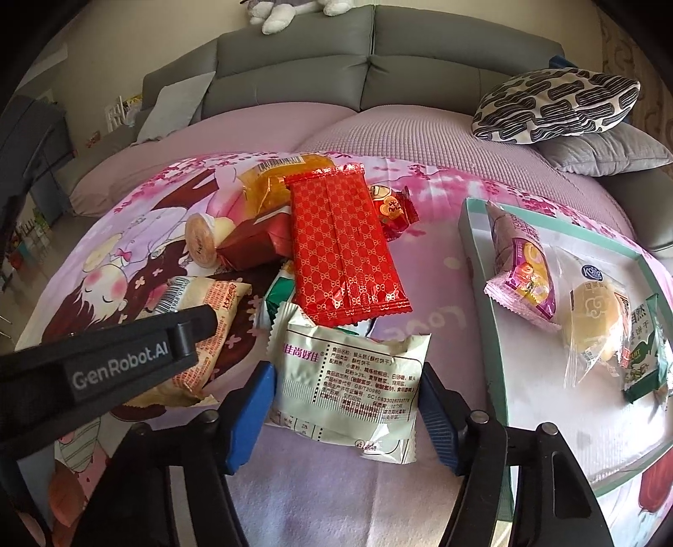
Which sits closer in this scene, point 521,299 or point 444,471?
point 444,471

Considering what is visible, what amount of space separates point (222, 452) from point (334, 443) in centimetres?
5.5

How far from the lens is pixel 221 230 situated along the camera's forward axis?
18.8 cm

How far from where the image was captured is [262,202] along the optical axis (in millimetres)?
217

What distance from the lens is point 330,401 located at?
0.344ft

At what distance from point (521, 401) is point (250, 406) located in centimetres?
14.0

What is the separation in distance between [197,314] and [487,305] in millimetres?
153

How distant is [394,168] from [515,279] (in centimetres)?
22.8

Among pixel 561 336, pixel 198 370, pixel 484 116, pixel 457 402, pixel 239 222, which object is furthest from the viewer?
pixel 484 116

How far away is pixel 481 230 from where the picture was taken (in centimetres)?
20.9

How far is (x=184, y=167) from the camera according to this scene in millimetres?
357

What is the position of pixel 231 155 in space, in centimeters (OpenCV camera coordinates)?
(-19.0, -24.4, 37.0)

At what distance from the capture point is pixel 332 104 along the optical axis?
740 millimetres

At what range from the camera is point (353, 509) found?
91 millimetres

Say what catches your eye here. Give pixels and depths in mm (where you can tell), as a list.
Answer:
- pink pack (522,269): 123 mm
- clear-wrapped pastry (597,319)
- teal-rimmed tray (475,274): 156 mm
- pale green pack (345,378): 106 mm
- patterned cushion (555,105)

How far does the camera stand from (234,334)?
155mm

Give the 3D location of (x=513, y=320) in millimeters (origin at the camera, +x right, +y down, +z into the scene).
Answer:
(116, 16, 147)

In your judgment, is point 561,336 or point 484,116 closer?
point 561,336
